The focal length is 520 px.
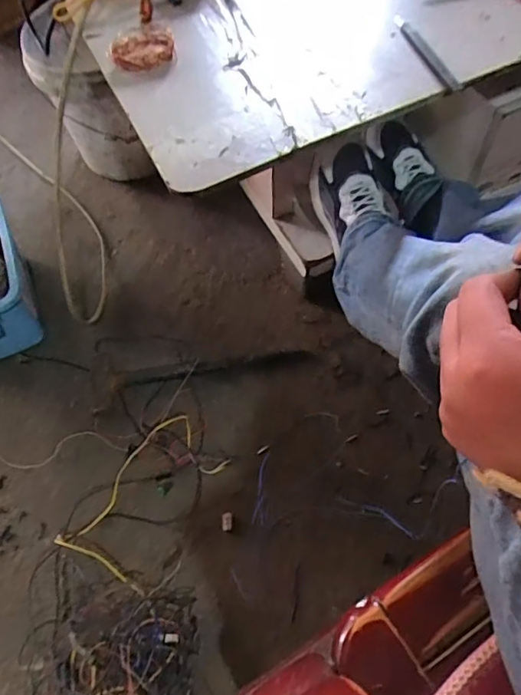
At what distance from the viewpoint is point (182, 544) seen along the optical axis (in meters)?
0.763

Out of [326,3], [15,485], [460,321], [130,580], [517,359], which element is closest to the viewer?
[517,359]

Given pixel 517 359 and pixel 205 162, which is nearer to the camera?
pixel 517 359

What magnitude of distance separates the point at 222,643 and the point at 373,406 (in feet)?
1.330

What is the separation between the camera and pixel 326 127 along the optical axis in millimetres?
507

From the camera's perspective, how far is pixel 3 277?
78.9cm

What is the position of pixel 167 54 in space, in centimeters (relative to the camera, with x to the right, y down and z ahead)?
(-9.8, -30.8, 55.0)

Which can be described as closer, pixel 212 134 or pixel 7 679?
pixel 212 134

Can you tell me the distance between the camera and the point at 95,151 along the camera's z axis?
3.134ft

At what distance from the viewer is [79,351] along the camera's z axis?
898 millimetres

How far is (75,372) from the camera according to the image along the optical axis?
0.883 m

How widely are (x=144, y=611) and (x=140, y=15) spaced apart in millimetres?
728

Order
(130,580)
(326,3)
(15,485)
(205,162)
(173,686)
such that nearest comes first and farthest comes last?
1. (205,162)
2. (326,3)
3. (173,686)
4. (130,580)
5. (15,485)

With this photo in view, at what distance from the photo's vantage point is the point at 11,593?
2.440 ft

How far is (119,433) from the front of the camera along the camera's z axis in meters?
0.822

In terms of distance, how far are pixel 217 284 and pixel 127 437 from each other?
0.314 meters

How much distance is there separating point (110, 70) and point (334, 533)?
656 millimetres

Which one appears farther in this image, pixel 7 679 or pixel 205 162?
pixel 7 679

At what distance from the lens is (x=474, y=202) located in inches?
30.18

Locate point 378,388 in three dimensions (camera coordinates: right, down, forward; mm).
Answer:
(192, 67, 857)

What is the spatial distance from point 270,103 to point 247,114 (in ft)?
0.086

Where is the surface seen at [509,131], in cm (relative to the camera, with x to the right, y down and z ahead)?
(39.0, -33.8, 82.0)

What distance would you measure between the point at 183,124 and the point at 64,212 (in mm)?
555
